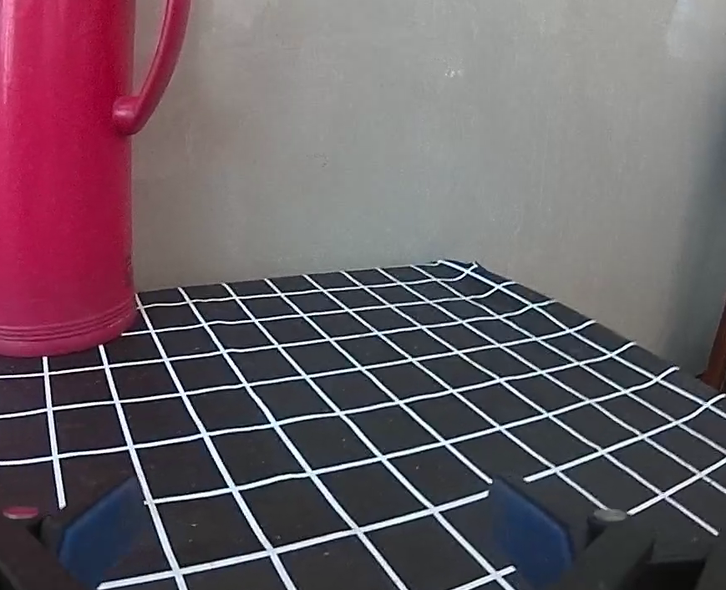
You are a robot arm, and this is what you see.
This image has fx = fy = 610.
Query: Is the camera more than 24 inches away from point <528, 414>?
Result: No
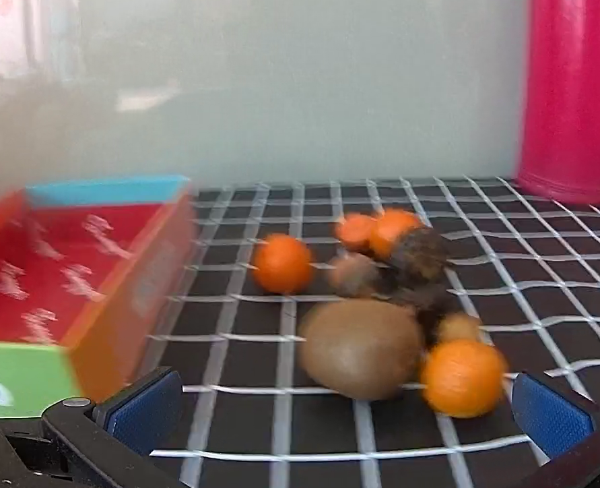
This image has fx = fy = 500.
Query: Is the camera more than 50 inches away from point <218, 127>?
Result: No
